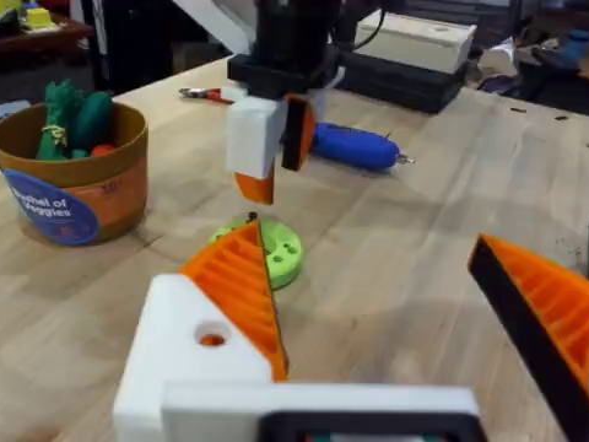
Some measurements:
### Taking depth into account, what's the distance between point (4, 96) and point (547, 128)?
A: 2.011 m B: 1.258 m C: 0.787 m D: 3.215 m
D

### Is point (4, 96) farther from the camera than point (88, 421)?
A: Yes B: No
A

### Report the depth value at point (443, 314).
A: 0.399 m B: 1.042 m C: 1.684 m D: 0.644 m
A

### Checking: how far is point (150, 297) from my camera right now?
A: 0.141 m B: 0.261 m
A

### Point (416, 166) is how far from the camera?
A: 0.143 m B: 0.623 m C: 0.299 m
B

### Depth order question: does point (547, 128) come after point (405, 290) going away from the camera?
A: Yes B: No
A

